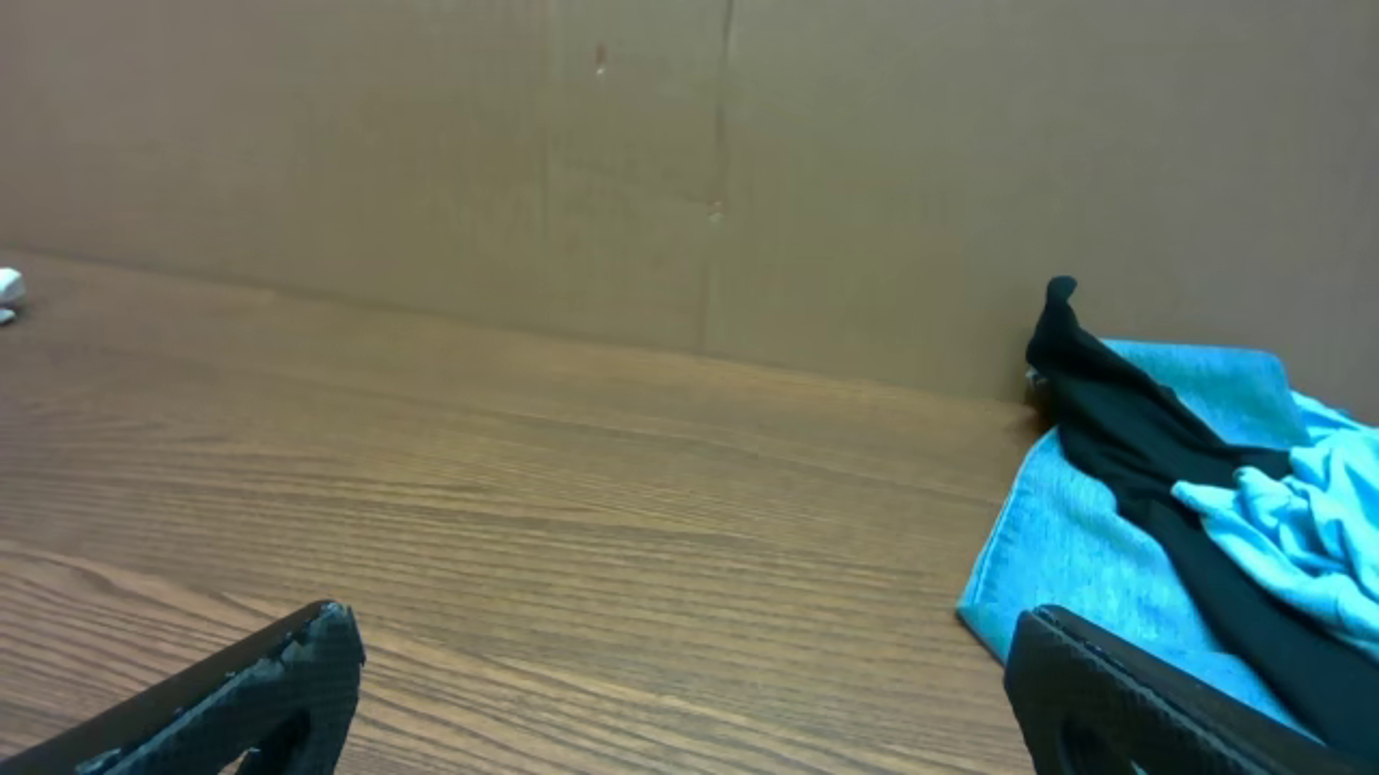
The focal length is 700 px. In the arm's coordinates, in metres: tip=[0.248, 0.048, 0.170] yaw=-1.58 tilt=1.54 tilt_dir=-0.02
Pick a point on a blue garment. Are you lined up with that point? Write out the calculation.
Blue garment: at (1289, 526)
Going straight down, the gripper lands: below the image
Offset right in the image ≈ 0.344 m
Offset up in the image ≈ 0.237 m
Image right, in the arm's axes = (cos(yaw), sin(yaw)) = (cos(-1.58), sin(-1.58)) = (-0.009, -1.000)
Image up, in the arm's axes = (-sin(yaw), cos(yaw)) = (1.000, -0.009)
Move = offset right × image right + offset up × image up = 0.344 × (-0.009, -1.000) + 0.237 × (1.000, -0.009) = (0.234, -0.346) m
New position = tip + move = (0.248, 0.048) + (0.234, -0.346) = (0.482, -0.298) m
Length of the move = √(0.234² + (-0.346)²) = 0.418 m
Lined up (within 0.02 m)? 0.418 ≥ 0.02, so no
